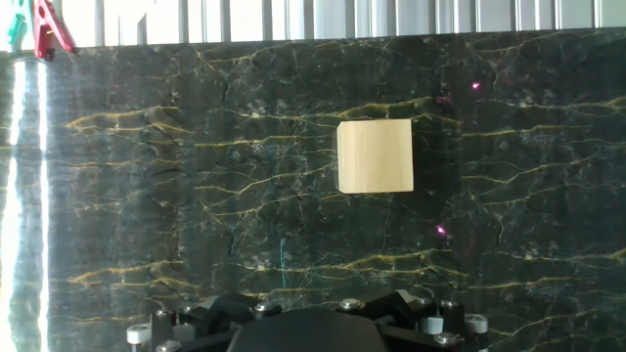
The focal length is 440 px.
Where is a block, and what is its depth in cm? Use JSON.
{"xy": [375, 142], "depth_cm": 36.9}
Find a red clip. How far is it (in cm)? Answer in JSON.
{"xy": [49, 24], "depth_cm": 41.0}
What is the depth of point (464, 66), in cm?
42.8
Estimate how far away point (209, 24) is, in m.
0.425
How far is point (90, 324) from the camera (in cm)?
41.9
